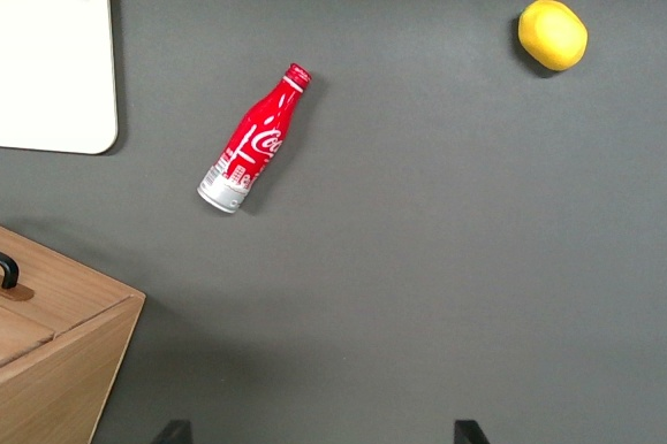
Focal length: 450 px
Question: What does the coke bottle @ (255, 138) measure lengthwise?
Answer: 188 millimeters

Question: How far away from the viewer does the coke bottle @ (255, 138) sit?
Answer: 501 millimeters

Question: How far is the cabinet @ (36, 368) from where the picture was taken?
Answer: 407 millimeters

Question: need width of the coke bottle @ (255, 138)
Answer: 52 millimeters

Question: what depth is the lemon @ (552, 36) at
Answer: 471 millimeters

